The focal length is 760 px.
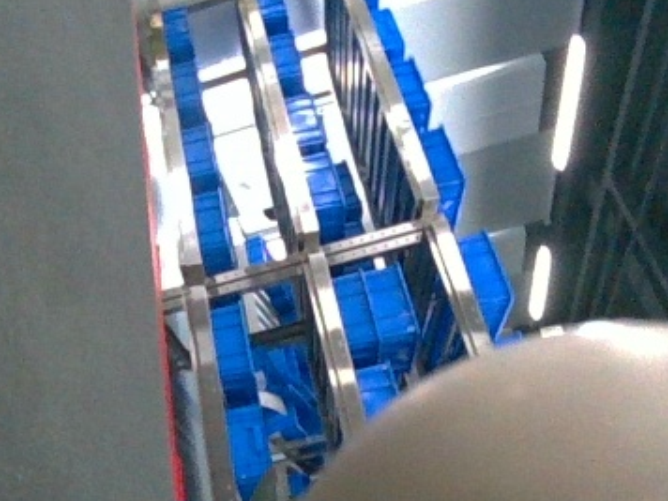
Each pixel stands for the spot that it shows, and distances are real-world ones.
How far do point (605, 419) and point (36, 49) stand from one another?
70.3 cm

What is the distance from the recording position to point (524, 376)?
0.09 m

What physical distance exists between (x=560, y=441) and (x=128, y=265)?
743 mm

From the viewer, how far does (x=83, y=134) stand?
0.75 m

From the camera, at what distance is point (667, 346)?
0.283 ft

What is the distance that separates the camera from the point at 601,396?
8.0cm

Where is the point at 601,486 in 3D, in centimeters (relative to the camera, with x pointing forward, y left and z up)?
(7.2, -2.5, -2.2)

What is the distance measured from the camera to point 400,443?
83mm

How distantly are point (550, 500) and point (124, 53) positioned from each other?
3.335 ft

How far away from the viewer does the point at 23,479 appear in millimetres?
423

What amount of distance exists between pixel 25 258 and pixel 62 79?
0.903ft

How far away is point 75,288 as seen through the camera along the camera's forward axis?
613 mm

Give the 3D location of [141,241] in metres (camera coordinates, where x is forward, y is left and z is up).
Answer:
(0.851, 0.220, 0.011)

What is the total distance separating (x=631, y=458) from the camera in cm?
7.3

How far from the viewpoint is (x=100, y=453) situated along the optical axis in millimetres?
558

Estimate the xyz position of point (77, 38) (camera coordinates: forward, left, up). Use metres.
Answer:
(0.822, 0.281, 0.233)
